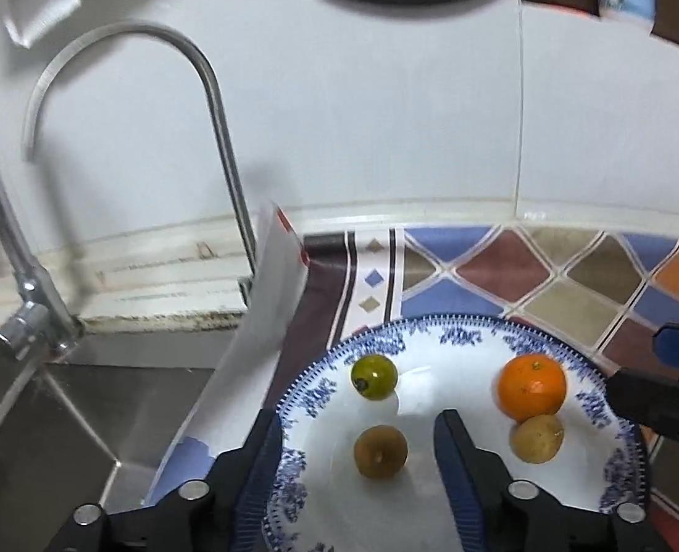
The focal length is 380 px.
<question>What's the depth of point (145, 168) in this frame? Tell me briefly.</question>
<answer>Point (145, 168) appears at a camera distance of 0.330 meters.</answer>
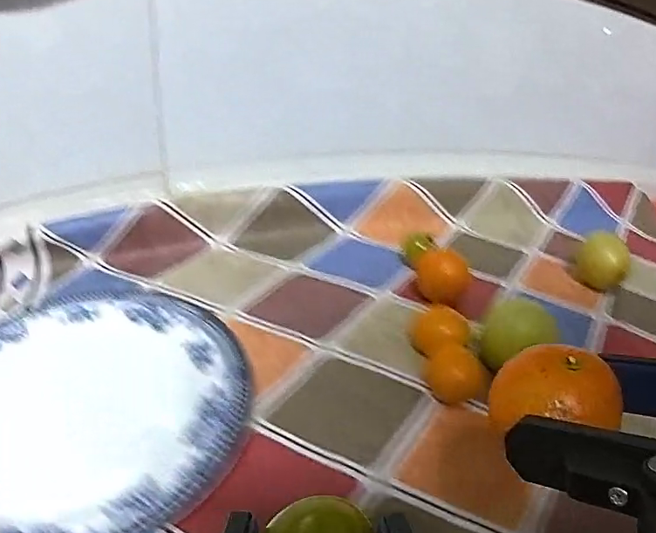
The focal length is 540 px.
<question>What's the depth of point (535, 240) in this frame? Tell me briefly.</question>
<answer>Point (535, 240) appears at a camera distance of 0.477 meters.</answer>
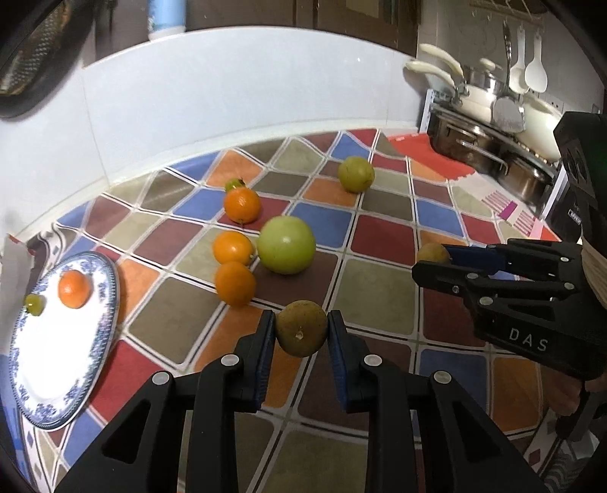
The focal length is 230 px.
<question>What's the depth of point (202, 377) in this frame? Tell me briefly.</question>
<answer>Point (202, 377) appears at a camera distance of 0.063 meters.</answer>
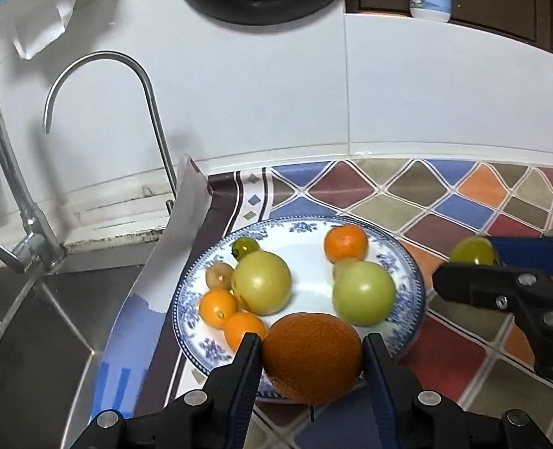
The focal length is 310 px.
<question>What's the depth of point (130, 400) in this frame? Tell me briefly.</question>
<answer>Point (130, 400) appears at a camera distance of 0.195 meters.</answer>
